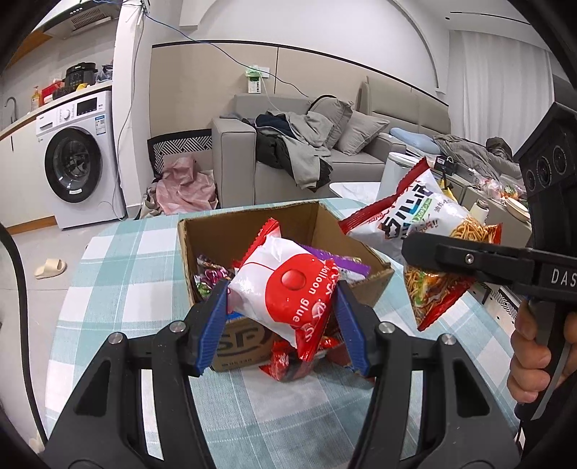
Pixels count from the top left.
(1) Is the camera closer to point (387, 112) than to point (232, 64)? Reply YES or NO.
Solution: NO
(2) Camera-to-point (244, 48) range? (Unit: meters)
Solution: 1.29 metres
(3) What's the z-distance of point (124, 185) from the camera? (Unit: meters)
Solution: 1.18 metres
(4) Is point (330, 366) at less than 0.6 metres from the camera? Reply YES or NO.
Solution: YES
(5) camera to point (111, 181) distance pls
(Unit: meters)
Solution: 1.11 metres
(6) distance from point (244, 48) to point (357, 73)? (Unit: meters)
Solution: 1.09 metres
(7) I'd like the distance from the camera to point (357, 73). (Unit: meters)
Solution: 1.67 metres
